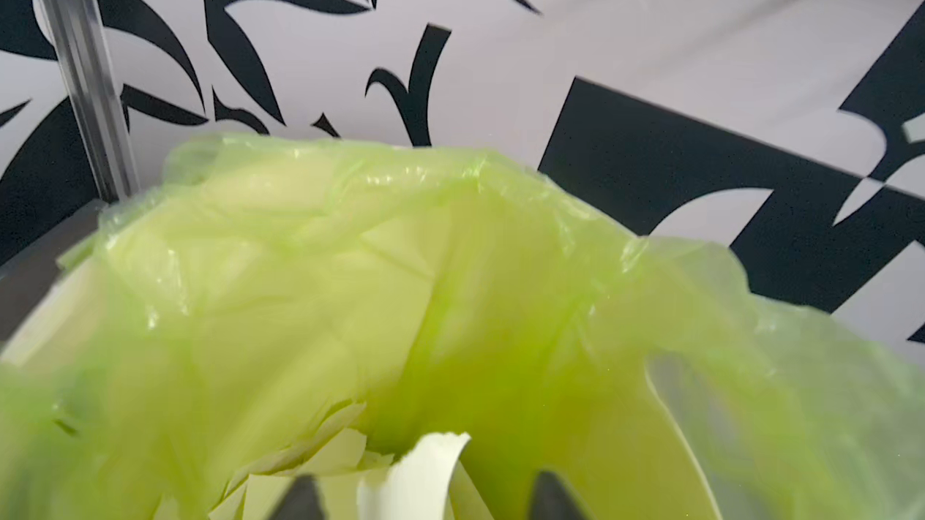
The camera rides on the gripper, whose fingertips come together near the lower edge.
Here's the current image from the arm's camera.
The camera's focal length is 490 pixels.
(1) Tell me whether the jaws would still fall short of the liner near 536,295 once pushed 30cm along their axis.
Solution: nope
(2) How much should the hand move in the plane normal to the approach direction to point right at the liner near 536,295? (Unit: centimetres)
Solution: right by 6.1, down by 5.4
